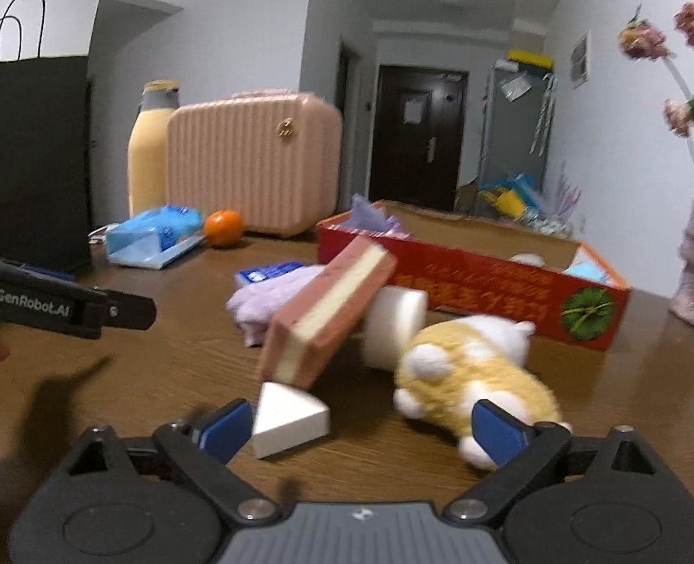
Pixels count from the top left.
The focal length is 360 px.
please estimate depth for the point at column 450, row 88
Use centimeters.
That's 412.1 cm.
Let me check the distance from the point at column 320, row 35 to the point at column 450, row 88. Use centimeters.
About 218.0 cm, straight-line.
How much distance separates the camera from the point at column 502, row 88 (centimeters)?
Close to 249.0 cm.
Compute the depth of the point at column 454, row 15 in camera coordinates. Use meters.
Depth: 3.242 m.
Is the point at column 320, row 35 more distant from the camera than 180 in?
nope
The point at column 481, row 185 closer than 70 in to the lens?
nope
